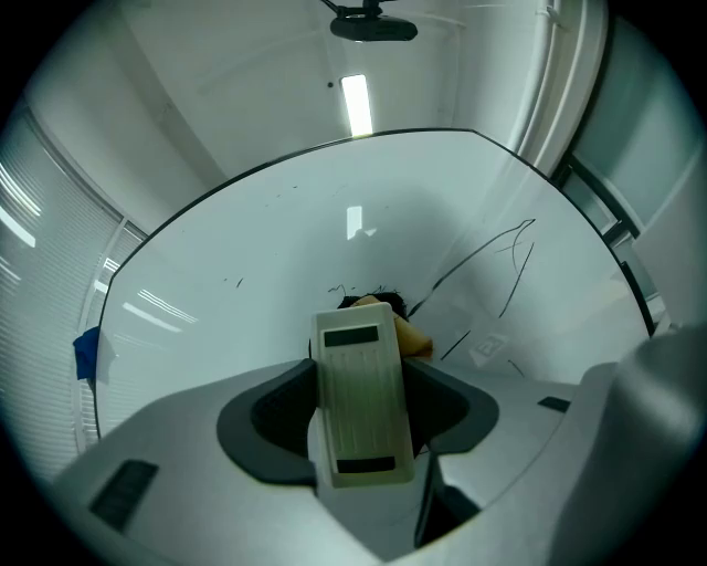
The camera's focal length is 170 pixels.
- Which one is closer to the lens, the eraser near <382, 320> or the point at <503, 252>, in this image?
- the eraser near <382, 320>
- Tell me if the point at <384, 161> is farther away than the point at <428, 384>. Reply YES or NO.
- YES
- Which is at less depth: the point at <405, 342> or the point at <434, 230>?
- the point at <405, 342>
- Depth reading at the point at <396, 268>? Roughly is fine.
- approximately 0.15 metres
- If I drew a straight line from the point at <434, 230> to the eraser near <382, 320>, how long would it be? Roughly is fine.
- approximately 0.13 metres
